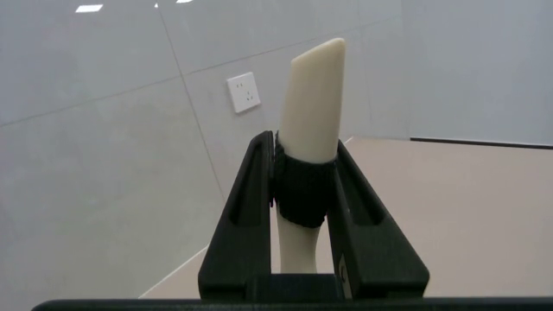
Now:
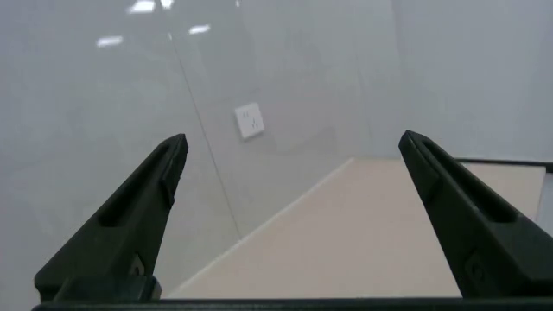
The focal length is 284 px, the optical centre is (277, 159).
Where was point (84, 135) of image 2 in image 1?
[39, 102]
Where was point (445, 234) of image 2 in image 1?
on the gripper
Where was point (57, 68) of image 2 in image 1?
out of view
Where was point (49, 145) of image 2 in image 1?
out of view
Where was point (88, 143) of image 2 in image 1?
[45, 113]
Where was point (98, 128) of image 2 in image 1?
[58, 94]
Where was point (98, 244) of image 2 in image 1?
on the gripper
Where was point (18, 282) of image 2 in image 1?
out of view
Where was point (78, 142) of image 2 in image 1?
[31, 112]
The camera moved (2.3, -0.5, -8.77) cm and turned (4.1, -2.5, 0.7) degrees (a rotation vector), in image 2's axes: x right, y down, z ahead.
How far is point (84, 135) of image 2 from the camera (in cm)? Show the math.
In image 1: (39, 102)
Lens distortion: small
Without the rotation = (39, 102) rotated by (-4.1, 2.5, -0.7) degrees = (61, 127)
Shift in x = 61 - 84 = -23 px
Pixels from centre = 61 - 277 = -216 px
Depth = (focal length * move right - pixels from centre * move ahead) / shift = (284 * 2.3 - (-216) * (-8.77)) / (-23) = (653.2 - 1894.32) / (-23) = -1241.12 / (-23) = 54.0 cm
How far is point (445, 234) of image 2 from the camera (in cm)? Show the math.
In image 1: it moves with the camera, so can't triangulate
Depth by eye ~ 9.6 cm
